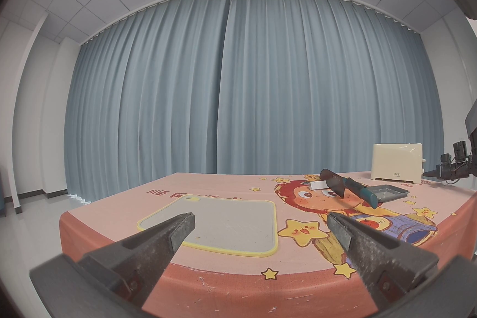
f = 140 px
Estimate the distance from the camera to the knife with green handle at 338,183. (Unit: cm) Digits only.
37.5
